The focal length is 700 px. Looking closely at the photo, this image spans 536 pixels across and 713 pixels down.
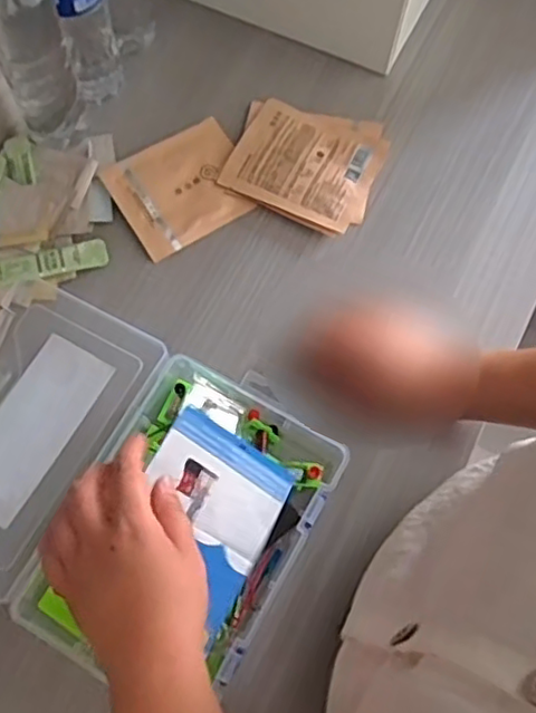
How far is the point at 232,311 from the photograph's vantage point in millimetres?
615

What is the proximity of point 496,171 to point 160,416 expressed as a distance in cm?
38.7

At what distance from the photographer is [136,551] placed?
391 millimetres

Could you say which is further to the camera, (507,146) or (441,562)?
(507,146)

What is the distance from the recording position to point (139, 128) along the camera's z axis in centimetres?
73.3

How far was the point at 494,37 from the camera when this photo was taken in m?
0.821

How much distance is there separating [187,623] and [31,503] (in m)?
0.203

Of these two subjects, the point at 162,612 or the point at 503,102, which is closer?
the point at 162,612

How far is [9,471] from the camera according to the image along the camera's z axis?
542mm

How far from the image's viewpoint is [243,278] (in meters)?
0.618

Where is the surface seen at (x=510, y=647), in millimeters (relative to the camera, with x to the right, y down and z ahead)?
(83, 101, 254)

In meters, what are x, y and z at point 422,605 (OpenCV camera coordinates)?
(0.068, 0.111, 0.323)

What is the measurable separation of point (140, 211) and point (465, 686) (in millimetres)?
484

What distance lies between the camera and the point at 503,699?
24.3 cm

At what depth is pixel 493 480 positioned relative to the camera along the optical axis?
0.324m

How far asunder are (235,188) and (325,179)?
0.270 feet

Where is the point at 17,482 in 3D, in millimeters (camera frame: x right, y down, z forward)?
(-198, 99, 538)

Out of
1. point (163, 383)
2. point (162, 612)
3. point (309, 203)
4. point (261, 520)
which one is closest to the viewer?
point (162, 612)

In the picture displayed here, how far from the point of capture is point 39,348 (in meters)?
0.579

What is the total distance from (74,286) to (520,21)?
58.6 centimetres

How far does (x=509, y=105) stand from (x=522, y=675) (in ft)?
1.882

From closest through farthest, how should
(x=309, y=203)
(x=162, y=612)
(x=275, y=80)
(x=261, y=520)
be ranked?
(x=162, y=612) → (x=261, y=520) → (x=309, y=203) → (x=275, y=80)

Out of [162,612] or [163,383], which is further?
[163,383]
